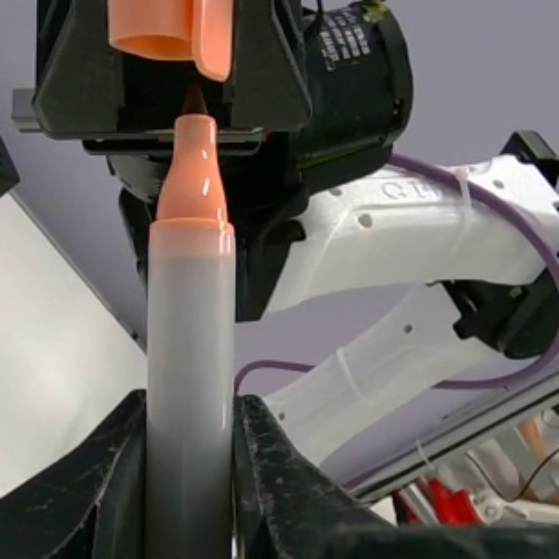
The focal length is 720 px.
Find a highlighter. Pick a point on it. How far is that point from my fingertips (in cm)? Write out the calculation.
Where the fingertips would meet: pixel (194, 404), depth ≈ 14.9 cm
Highlighter: pixel (190, 238), depth ≈ 11.3 cm
Forward = object depth - fingertip depth = 11.3 - 14.9 = -3.6 cm
Right of the fingertips ≈ 0.1 cm
Down from the fingertips ≈ -3.0 cm
Distance = sqrt(forward^2 + right^2 + down^2) = sqrt((-3.6)^2 + 0.1^2 + (-3.0)^2) = 4.7 cm
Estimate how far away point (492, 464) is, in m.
0.953
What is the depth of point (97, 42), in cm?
14.0
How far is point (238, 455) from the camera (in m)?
0.108
